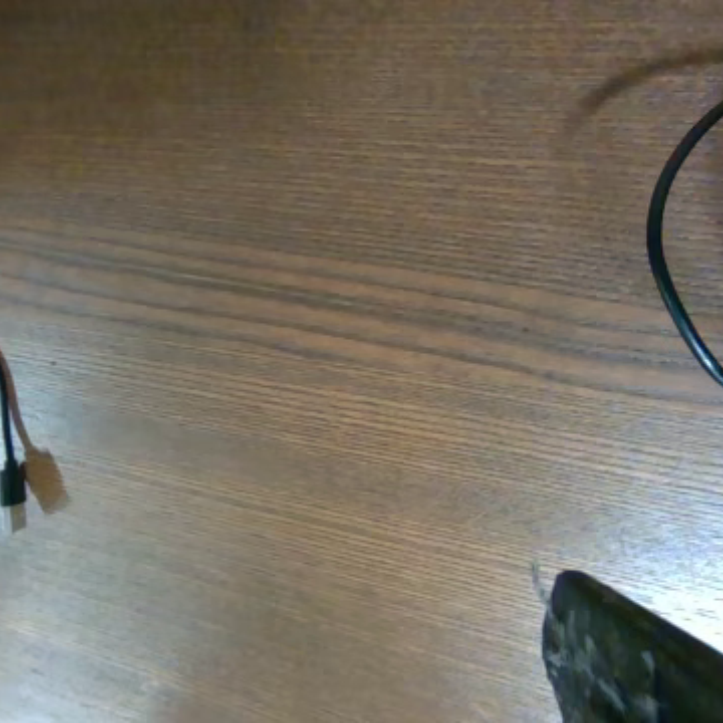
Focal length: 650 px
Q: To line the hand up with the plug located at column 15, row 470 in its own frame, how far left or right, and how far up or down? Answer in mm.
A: left 121 mm / down 104 mm
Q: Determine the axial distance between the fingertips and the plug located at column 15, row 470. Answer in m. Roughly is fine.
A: 0.18 m
